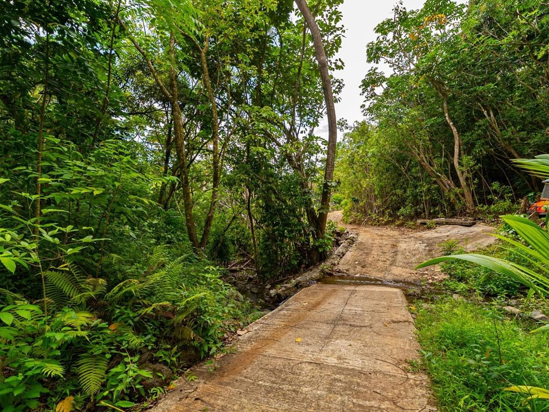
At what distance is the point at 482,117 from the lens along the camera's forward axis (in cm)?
949

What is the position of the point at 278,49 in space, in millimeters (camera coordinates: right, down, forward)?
(105, -3590, 6144)

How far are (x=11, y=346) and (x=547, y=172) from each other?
3038mm

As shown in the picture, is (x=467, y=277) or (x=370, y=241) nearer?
(x=467, y=277)

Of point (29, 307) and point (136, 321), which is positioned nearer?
point (29, 307)

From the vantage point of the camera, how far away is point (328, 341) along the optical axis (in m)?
2.38

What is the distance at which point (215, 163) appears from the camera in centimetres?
452

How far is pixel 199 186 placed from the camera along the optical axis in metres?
7.33

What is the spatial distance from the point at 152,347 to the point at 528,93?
1127cm

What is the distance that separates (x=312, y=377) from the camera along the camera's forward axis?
1807 mm

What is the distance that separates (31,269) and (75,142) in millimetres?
1587

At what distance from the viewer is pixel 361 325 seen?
273cm

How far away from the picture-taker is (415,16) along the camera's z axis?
896 cm

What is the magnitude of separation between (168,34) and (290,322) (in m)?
4.73

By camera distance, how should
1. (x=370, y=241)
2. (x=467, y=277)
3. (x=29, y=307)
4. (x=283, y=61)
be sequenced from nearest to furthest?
(x=29, y=307) → (x=467, y=277) → (x=283, y=61) → (x=370, y=241)

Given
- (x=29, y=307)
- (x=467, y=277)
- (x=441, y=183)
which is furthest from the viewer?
(x=441, y=183)

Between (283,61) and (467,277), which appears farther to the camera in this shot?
(283,61)

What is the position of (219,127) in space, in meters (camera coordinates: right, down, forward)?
(-1.17, -1.65, 5.56)

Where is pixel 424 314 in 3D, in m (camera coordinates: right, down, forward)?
(1.86, 1.36, 2.93)

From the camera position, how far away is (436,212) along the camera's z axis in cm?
1160

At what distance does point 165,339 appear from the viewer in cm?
206

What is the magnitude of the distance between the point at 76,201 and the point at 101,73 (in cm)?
192

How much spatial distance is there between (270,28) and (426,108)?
7.36 meters
